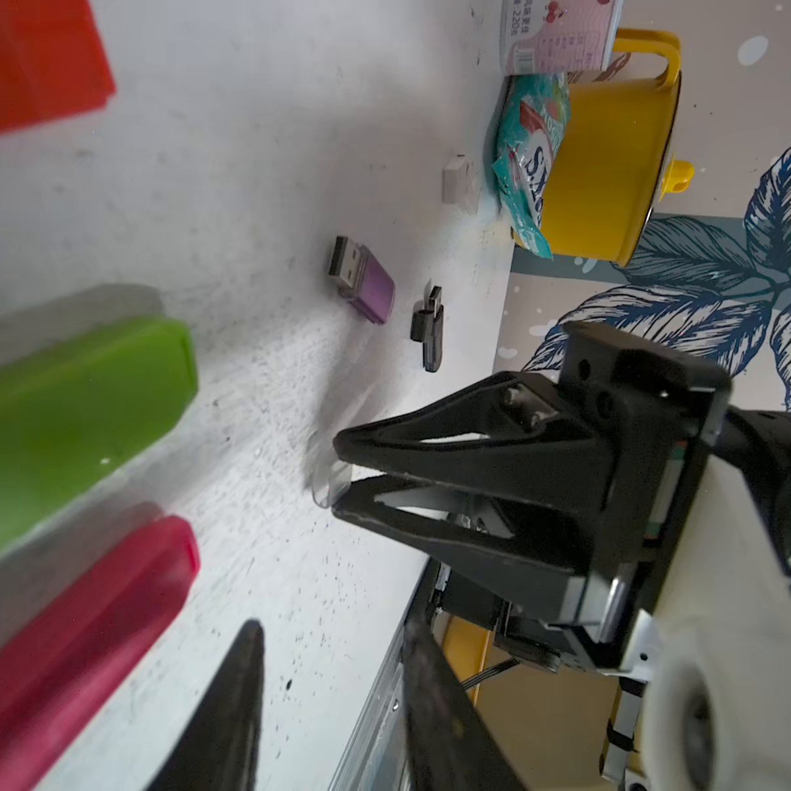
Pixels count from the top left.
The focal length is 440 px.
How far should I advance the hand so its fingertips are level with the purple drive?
Still 8 cm.
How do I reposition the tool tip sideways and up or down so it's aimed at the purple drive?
Shift it 1 cm right and 5 cm up.
